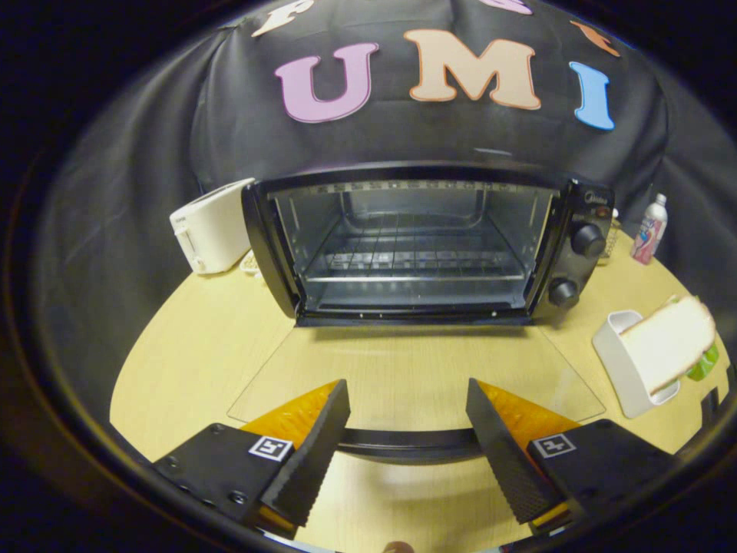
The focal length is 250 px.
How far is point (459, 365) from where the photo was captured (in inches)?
8.11

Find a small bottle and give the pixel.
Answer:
(650,228)

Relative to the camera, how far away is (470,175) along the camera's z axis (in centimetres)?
14.3

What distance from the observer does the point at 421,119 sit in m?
0.488

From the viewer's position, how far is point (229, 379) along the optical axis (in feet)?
0.707

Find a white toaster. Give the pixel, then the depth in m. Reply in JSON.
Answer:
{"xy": [212, 226], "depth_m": 0.355}

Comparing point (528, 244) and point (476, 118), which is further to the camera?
point (476, 118)

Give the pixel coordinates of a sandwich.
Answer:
(672, 342)

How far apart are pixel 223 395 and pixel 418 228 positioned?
343mm

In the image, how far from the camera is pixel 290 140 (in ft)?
1.901

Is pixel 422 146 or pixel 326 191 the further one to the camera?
pixel 422 146

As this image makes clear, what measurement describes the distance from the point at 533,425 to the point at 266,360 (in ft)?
0.795

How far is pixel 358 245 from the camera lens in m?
0.331

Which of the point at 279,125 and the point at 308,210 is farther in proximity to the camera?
the point at 279,125

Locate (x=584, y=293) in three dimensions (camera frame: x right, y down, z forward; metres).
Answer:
(0.295, 0.023, 0.253)

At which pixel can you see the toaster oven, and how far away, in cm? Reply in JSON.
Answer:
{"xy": [424, 242], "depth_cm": 31.8}

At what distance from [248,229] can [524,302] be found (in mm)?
266

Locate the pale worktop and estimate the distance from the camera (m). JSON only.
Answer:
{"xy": [216, 337], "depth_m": 0.268}

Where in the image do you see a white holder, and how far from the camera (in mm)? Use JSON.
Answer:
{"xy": [619, 360], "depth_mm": 129}

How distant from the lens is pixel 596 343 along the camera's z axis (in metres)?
0.174

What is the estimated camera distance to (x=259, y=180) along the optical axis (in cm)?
17.3

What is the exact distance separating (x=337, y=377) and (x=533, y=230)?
9.12 inches

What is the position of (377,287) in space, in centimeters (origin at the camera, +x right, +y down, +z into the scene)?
(0.9, 1.3, 26.0)
